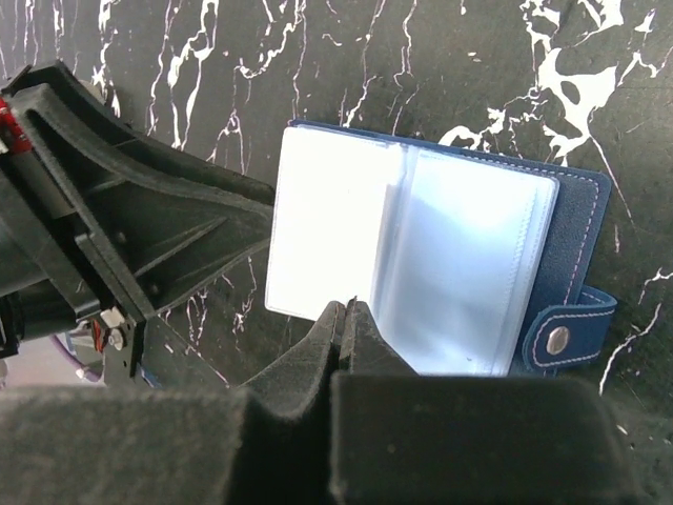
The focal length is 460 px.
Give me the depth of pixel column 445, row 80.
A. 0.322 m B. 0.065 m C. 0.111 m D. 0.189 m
D. 0.189 m
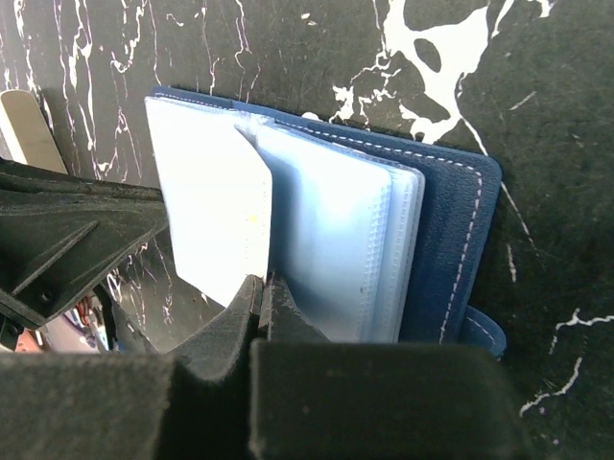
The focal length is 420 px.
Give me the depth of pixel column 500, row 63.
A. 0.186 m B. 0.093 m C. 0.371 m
B. 0.093 m
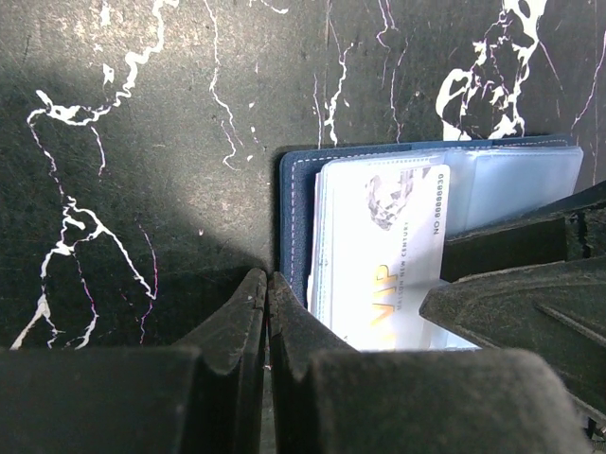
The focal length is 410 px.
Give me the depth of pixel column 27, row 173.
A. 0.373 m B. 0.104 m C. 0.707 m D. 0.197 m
B. 0.104 m
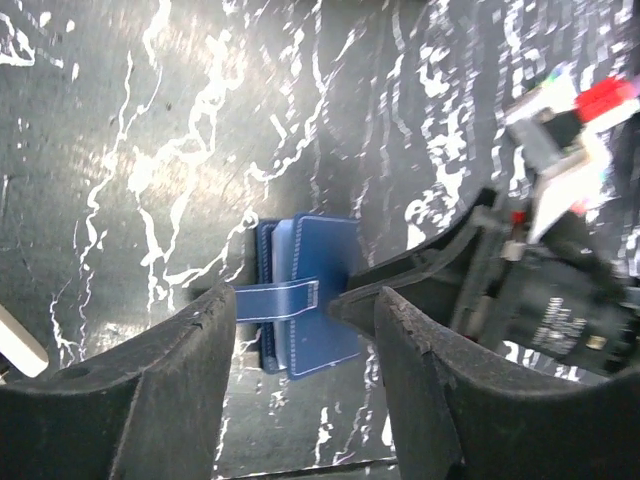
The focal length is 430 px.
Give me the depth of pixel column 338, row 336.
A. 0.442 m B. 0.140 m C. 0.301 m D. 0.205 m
C. 0.301 m
